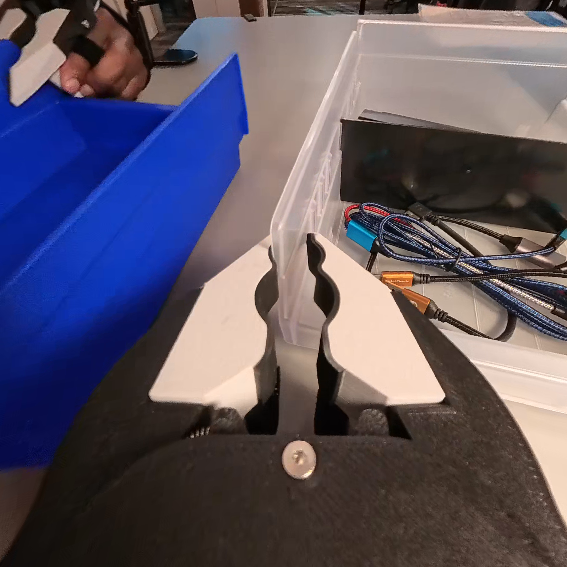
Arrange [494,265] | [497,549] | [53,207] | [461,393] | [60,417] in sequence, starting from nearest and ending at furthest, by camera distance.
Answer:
[497,549] < [461,393] < [60,417] < [494,265] < [53,207]

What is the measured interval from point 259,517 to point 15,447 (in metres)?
0.114

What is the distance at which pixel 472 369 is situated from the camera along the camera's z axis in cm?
7.1

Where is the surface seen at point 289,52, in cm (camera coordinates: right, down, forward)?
(1.3, -41.5, 48.0)

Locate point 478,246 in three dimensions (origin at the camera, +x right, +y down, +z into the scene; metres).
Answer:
(0.157, -0.030, 0.218)

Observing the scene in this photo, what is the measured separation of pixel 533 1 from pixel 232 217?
8.067 feet

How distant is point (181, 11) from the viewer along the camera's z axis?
12.078ft

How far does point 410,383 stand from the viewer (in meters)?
0.069

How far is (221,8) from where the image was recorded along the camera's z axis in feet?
9.837

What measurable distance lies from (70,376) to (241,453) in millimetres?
111

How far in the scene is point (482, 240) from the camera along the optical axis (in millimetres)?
222

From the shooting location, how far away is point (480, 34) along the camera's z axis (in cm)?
23.9

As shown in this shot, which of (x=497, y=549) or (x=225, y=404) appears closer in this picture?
(x=497, y=549)

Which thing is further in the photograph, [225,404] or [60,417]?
[60,417]

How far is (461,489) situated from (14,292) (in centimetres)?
12.9

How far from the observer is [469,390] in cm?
6.7

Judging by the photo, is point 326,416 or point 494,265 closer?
point 326,416

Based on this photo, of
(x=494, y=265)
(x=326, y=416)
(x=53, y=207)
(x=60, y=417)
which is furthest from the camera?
(x=53, y=207)

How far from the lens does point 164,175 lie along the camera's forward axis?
16.3cm

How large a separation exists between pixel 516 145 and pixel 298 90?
0.321 meters

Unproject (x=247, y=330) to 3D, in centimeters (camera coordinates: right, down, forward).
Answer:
(-1.0, 1.3, 8.3)

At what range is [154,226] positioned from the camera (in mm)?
167

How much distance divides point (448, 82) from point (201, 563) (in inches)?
15.36
